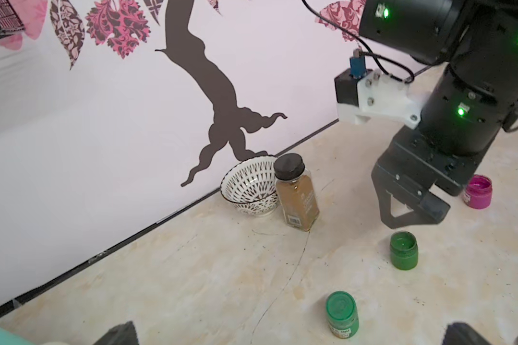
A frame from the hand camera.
Suppose a hand presses on the camera-view right side of the green paint jar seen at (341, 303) and shoves it sideways; will the green paint jar go toward the gripper or away from the gripper?
=> Toward the gripper.
If the image were cropped to keep only x >= width / 2, would the green paint jar be cut out?
=> No.
